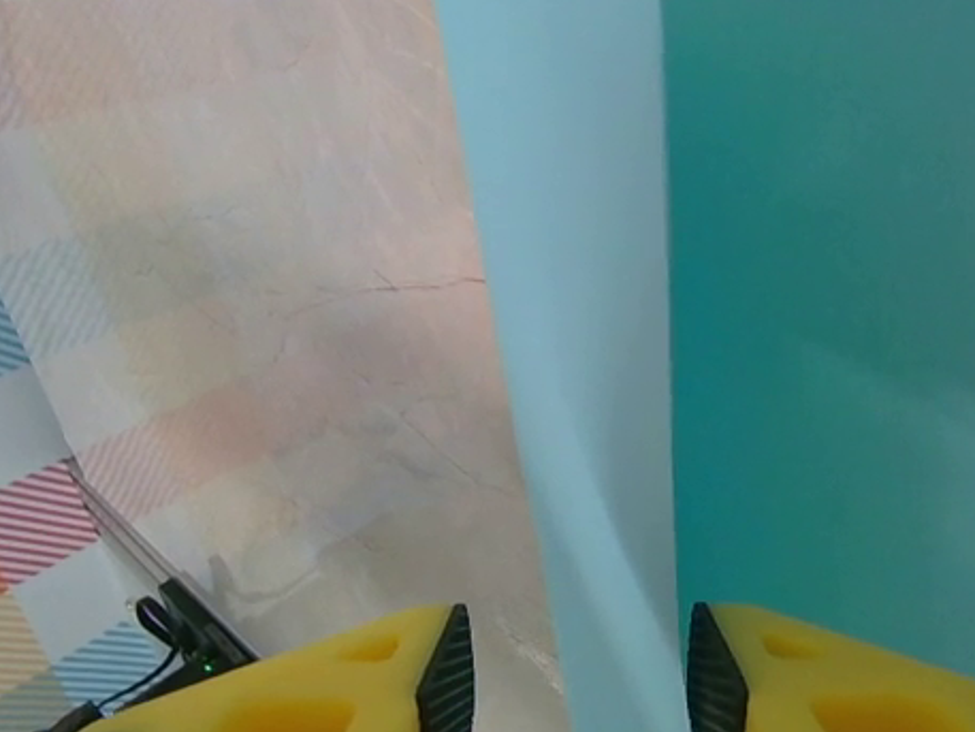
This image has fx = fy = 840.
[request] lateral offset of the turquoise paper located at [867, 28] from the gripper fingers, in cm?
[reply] right by 3.2 cm
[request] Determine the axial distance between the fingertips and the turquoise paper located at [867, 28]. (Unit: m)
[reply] about 0.030 m
